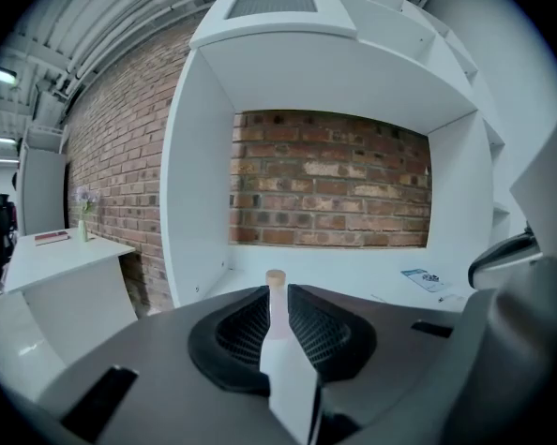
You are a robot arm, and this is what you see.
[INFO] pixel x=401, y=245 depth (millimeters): 464
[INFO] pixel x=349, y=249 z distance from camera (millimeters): 407
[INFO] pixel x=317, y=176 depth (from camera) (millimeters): 451
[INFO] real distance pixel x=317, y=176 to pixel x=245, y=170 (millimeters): 246
